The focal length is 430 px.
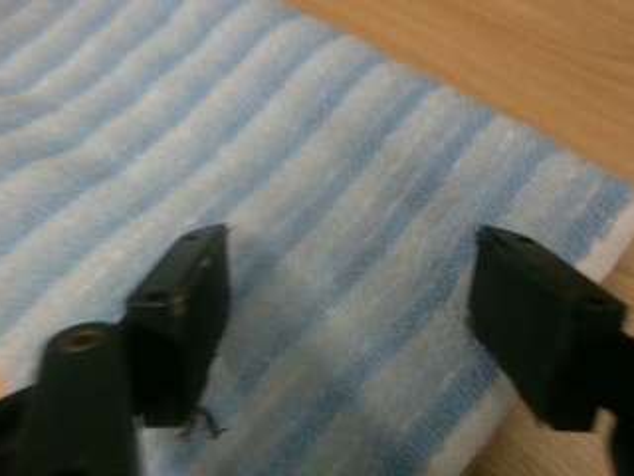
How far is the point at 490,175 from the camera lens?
115mm

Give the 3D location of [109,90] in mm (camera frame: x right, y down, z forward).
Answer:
(-76, -54, 156)

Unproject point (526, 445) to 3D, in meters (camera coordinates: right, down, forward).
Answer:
(0.048, 0.048, 0.099)

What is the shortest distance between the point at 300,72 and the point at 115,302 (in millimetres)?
93

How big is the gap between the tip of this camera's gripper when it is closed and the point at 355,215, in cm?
1.5

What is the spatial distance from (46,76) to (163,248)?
9.6 cm

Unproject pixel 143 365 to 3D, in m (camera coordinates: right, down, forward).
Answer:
(-0.028, 0.020, 0.068)

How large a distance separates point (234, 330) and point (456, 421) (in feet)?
0.168

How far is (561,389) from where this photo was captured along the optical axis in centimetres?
7.0

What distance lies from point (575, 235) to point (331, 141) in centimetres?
6.9

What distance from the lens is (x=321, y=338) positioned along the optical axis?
0.097 metres

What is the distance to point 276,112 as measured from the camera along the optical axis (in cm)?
14.4

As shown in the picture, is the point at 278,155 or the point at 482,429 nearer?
the point at 482,429

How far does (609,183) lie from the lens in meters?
0.106

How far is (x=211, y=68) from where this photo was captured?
15.0 cm

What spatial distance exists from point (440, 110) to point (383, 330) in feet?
0.222

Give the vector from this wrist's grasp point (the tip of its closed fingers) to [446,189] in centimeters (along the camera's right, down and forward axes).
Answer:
(2.8, -2.1, 0.3)

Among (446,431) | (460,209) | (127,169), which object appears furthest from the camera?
(127,169)

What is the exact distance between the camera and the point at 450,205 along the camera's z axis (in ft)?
0.370

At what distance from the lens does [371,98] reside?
140 mm

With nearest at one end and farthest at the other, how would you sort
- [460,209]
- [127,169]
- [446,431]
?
[446,431]
[460,209]
[127,169]

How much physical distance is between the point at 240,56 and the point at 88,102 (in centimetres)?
6.0

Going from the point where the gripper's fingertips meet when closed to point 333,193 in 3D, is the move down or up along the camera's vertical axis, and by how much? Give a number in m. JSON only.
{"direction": "up", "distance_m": 0.021}

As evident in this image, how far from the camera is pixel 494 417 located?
0.290 ft

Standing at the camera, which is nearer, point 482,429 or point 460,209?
point 482,429

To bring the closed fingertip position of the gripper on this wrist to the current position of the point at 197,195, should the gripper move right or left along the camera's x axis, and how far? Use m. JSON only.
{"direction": "left", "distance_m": 0.042}
